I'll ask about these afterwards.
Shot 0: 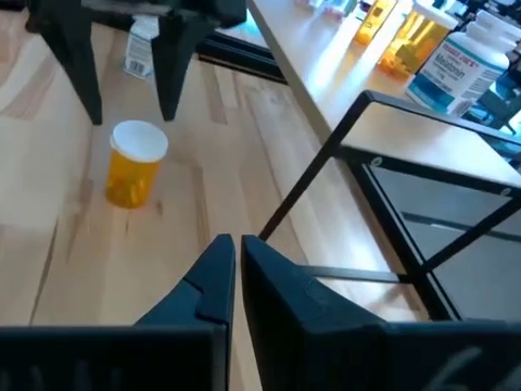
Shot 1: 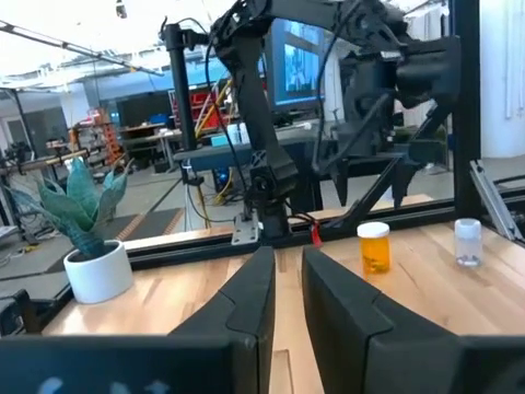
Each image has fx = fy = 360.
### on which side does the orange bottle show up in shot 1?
right

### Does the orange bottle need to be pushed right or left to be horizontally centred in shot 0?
right

